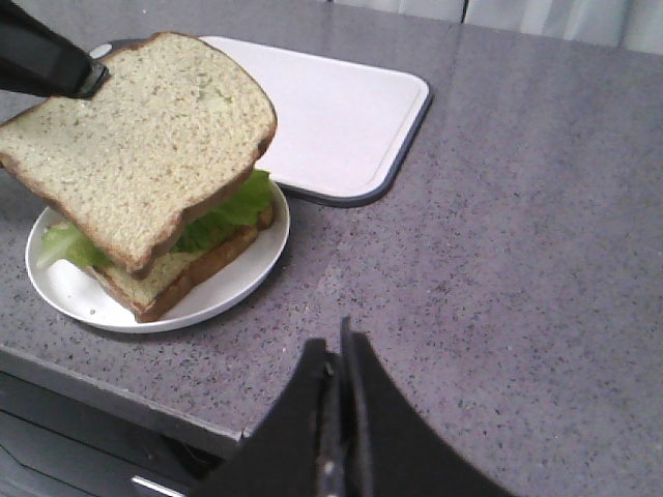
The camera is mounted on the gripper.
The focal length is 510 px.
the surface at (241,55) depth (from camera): 60.8 cm
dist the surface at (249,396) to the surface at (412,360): 10.4 cm
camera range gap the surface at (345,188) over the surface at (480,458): 15.3 cm
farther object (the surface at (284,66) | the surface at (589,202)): the surface at (284,66)
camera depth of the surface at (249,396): 30.4 cm
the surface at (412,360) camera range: 32.3 cm
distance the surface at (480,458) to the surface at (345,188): 23.3 cm
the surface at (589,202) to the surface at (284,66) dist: 35.4 cm
